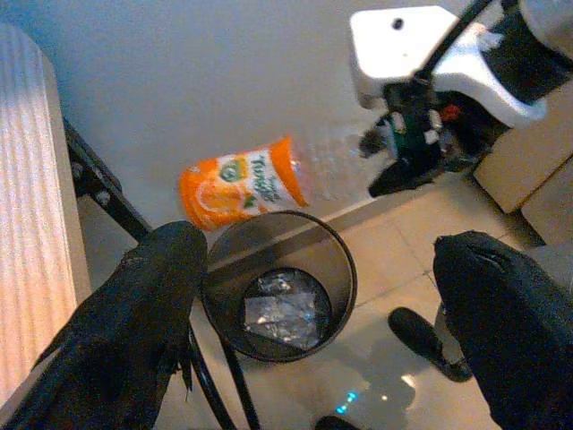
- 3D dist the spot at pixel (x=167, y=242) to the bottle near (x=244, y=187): 19.1 cm
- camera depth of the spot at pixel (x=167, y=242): 8.3 cm
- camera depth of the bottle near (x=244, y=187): 27.2 cm
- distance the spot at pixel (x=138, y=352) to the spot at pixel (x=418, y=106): 16.6 cm
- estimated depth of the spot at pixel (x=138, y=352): 6.4 cm
